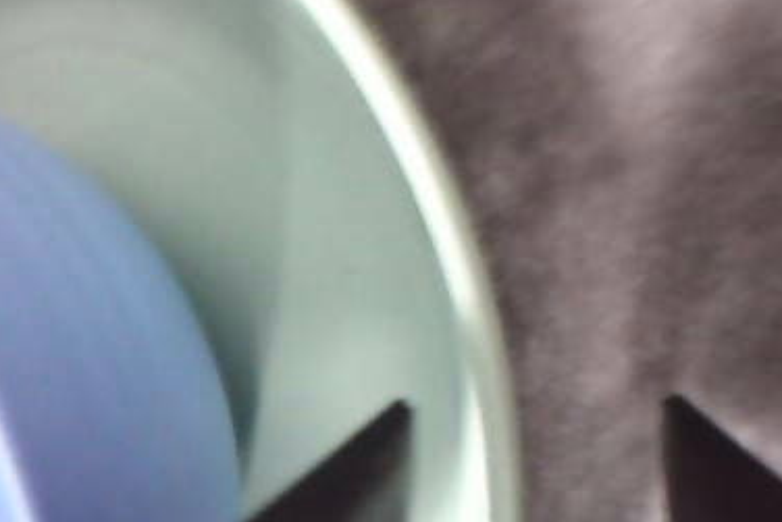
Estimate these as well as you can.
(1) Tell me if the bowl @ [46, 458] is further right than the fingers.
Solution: nope
